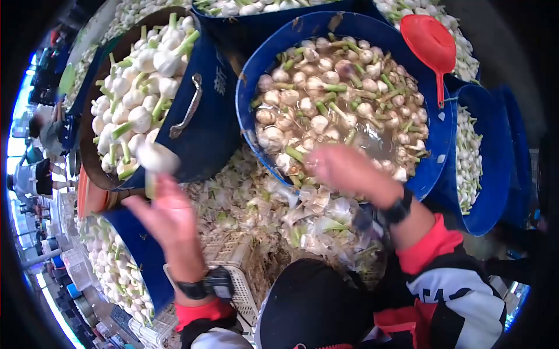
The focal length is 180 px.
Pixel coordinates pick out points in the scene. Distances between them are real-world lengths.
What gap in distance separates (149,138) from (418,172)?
707mm

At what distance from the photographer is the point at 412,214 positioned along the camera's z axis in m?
0.202

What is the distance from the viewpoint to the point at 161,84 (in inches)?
10.90

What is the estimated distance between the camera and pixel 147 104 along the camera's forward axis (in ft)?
0.935

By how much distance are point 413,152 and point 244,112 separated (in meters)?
0.512

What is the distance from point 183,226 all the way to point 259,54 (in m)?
0.411

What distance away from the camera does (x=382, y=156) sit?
456mm

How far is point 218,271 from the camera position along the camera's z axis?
237 millimetres

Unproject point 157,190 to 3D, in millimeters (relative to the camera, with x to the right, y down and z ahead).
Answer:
(-189, 21, 230)

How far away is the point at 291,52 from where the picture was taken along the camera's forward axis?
0.427 m

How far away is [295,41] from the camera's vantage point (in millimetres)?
420

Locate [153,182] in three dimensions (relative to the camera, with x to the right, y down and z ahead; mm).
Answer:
(-192, 7, 226)

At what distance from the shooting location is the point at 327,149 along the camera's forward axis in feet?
0.840

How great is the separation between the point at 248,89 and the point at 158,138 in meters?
0.254

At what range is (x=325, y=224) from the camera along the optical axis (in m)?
0.352

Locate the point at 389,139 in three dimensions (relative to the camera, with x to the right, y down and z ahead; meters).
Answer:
(0.322, -0.109, 0.439)
